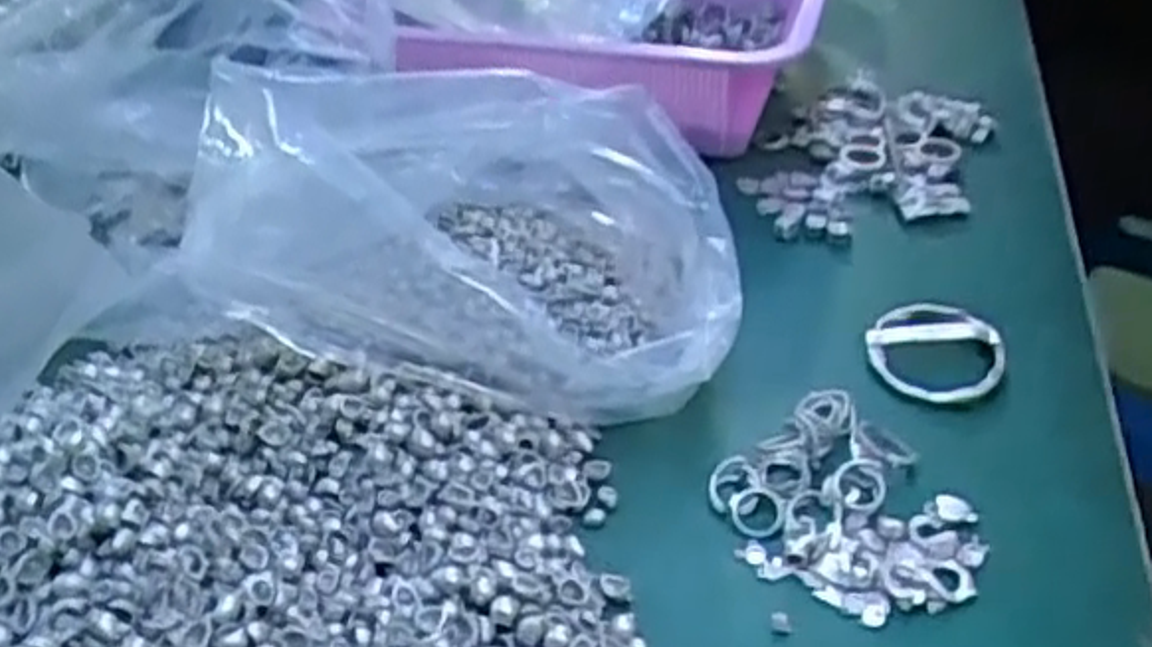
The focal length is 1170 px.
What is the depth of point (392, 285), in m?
0.463
